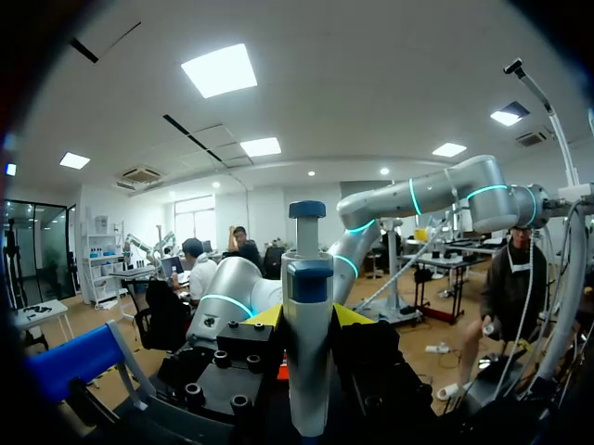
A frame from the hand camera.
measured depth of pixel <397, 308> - 85.8 in
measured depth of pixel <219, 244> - 204.1 in
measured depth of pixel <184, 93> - 51.4 in
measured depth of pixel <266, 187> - 205.8 in
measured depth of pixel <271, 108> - 77.7 in
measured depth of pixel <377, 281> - 155.2 in
